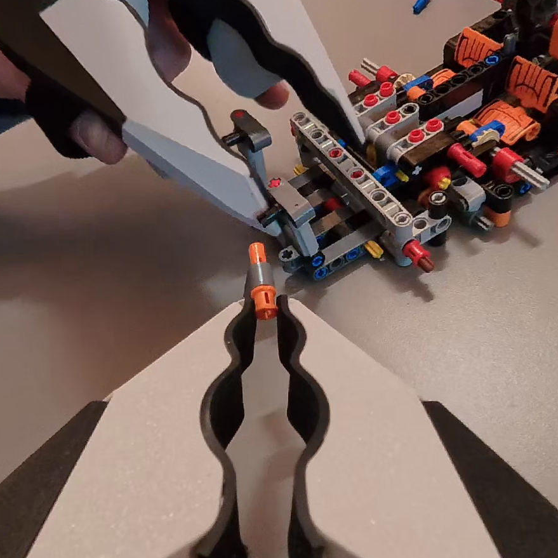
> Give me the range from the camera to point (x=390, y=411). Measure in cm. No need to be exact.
9 cm
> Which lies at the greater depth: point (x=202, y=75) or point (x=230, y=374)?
Point (x=202, y=75)
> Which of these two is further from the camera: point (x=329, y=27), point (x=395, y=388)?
Point (x=329, y=27)
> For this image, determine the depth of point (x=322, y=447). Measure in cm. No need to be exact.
8 cm
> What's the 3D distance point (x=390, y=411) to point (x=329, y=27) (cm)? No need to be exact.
32 cm
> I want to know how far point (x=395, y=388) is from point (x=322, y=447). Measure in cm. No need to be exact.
2 cm
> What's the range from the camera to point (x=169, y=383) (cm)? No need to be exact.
10 cm
